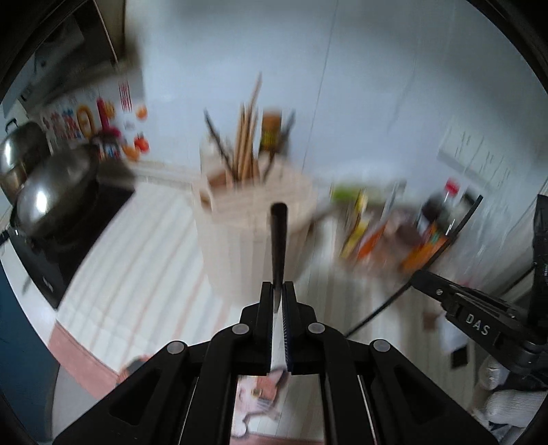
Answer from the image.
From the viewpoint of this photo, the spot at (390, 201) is 35.9 cm away.
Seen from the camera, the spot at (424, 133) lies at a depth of 29.0 cm.
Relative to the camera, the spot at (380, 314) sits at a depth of 35.2 cm.
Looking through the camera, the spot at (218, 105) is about 35.0 cm away.
